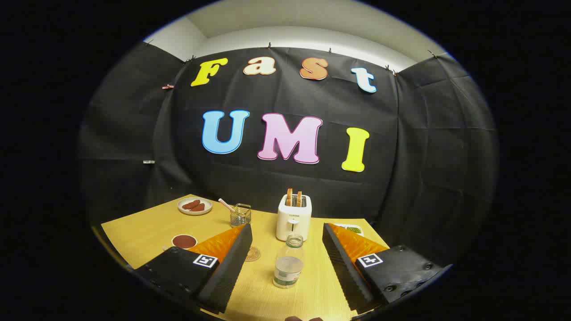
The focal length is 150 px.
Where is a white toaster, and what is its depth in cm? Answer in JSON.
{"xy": [294, 216], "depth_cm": 46.4}
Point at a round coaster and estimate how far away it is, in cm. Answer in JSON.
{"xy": [252, 257], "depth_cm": 35.1}
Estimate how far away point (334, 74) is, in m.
0.795
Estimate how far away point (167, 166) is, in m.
0.825
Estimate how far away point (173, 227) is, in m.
0.420
